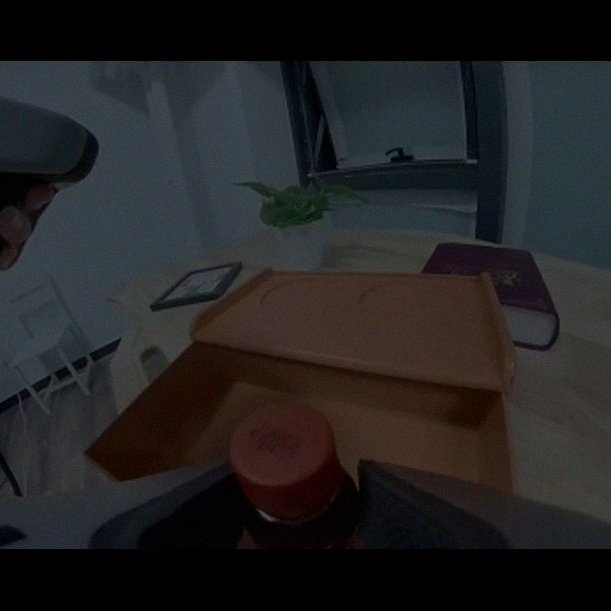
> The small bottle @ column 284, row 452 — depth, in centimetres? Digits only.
6.9
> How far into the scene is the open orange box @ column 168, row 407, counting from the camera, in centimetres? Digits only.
19.2
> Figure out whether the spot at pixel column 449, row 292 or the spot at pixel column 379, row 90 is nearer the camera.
spot at pixel column 449, row 292
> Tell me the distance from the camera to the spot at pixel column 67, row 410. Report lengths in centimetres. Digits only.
130.1
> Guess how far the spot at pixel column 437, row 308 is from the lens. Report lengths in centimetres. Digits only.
20.2
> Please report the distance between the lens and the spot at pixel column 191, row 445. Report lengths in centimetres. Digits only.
19.4
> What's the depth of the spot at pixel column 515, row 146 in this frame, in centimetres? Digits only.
67.4
